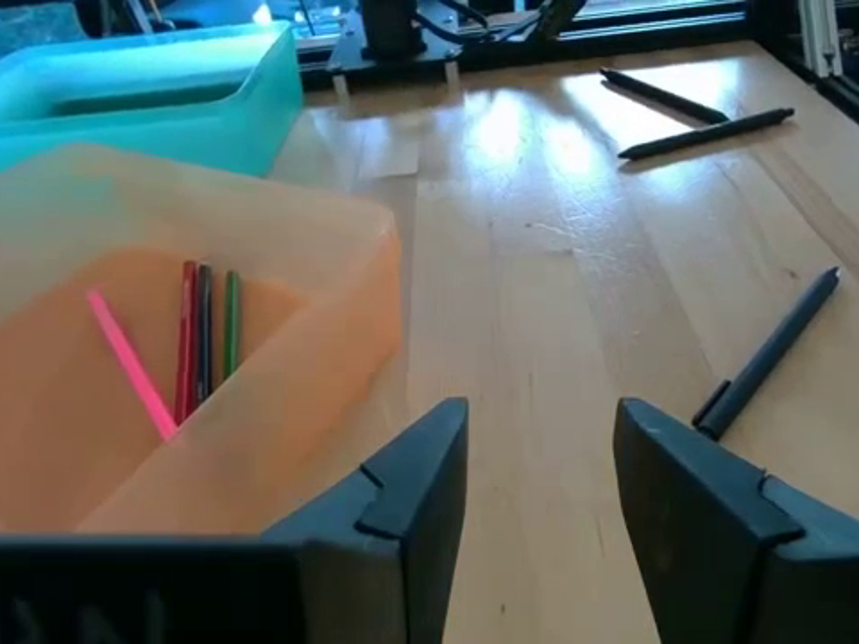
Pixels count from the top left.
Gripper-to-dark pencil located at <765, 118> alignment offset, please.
right 18.7 centimetres, then up 5.6 centimetres
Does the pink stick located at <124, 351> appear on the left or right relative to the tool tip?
left
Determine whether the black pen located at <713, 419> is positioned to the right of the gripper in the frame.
yep
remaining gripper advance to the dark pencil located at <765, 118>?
about 35.3 centimetres
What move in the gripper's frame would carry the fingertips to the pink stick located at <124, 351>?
left 20.9 centimetres, then down 6.1 centimetres, then forward 18.8 centimetres
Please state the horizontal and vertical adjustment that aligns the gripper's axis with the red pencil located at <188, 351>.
left 17.0 centimetres, then down 5.8 centimetres
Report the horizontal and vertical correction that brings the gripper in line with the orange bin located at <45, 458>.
left 21.6 centimetres, then down 9.0 centimetres
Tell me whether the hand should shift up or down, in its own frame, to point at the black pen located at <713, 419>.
down
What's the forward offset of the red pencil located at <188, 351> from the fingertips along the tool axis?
about 18.1 centimetres
